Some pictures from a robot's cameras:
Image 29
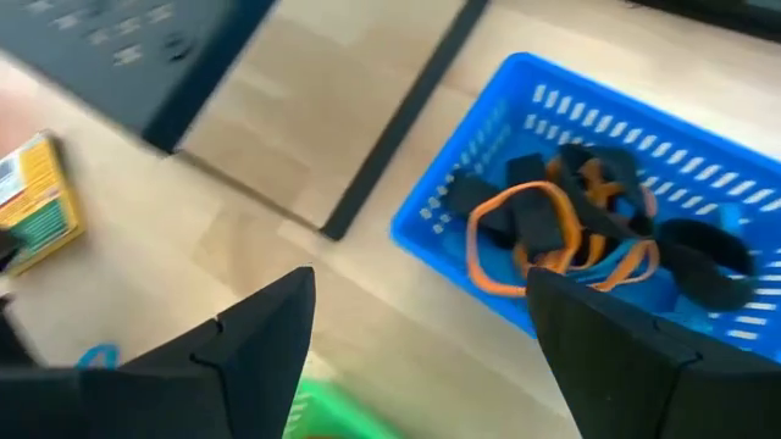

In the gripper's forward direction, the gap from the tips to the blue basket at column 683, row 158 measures 0.08 meters.
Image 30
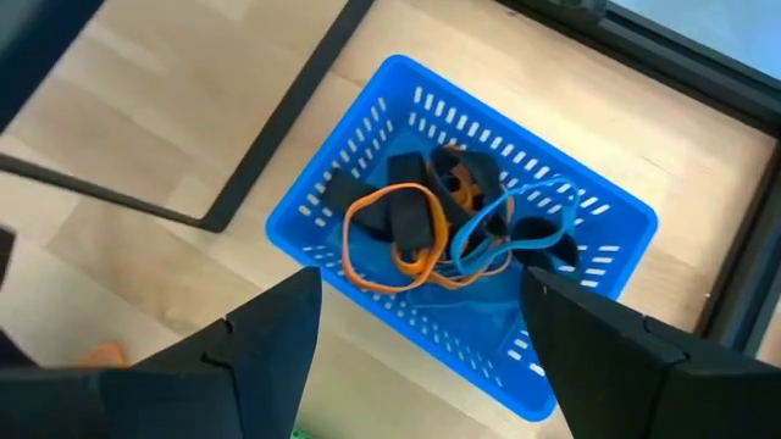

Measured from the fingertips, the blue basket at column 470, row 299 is 0.12 meters away.
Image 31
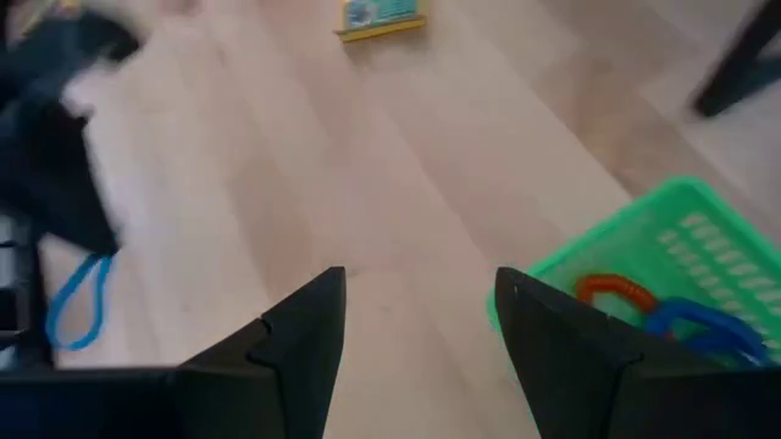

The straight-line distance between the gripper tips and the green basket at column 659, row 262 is 0.18 meters.
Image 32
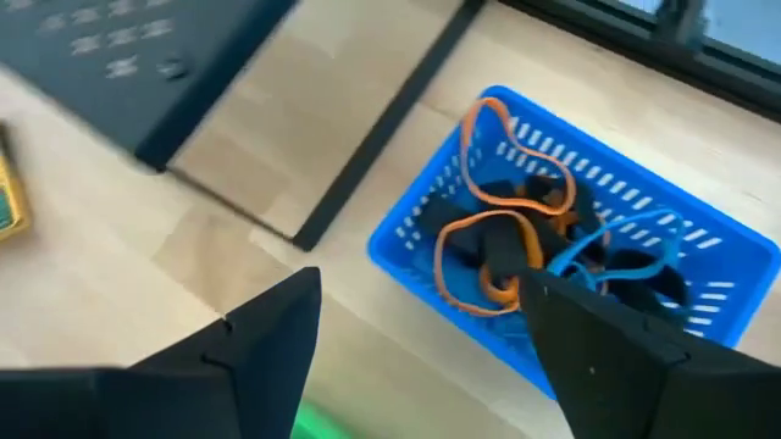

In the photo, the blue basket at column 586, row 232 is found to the right of the gripper.
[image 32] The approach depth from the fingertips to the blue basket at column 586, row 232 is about 0.09 meters.
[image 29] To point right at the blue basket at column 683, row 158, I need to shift 0.12 meters right and 0.02 meters up.
